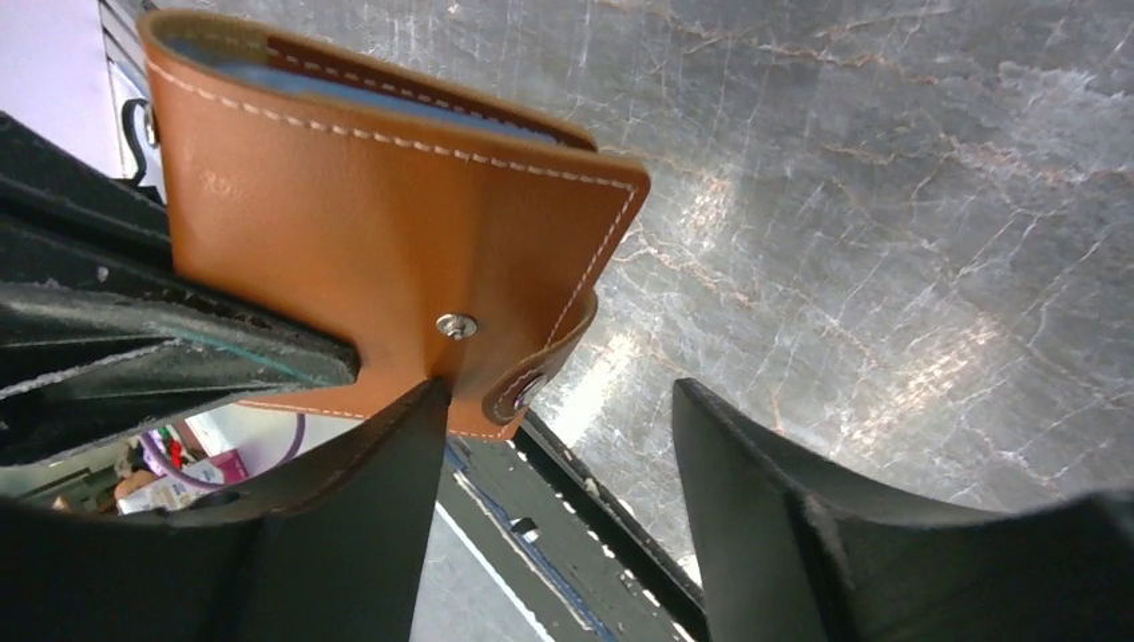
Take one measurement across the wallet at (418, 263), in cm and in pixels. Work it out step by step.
True span: about 8.2 cm
Edges: (165, 186), (593, 317)
Apparent span = sqrt((593 - 165)^2 + (317 - 186)^2) = 448 px
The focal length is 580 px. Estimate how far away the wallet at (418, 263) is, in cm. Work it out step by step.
Distance from the camera = focal length * true span / apparent span = 580 * 8.2 / 448 = 10.6 cm
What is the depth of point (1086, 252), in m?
0.157
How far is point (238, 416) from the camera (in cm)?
68.5
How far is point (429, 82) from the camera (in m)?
0.095
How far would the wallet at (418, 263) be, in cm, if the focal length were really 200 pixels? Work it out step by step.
Distance from the camera = focal length * true span / apparent span = 200 * 8.2 / 448 = 3.7 cm
